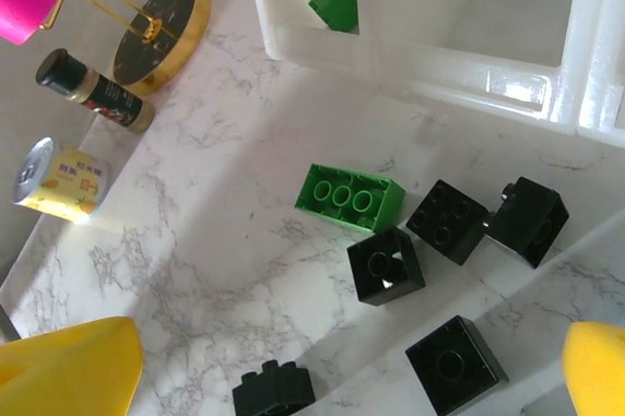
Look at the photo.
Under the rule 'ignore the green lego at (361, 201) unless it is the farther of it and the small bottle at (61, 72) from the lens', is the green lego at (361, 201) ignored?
Yes
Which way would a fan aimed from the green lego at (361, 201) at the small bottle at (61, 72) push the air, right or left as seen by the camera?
Left
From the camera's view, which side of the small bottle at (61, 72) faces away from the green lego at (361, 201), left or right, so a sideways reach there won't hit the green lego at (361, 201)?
Left
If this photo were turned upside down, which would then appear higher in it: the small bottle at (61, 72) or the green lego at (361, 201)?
The green lego
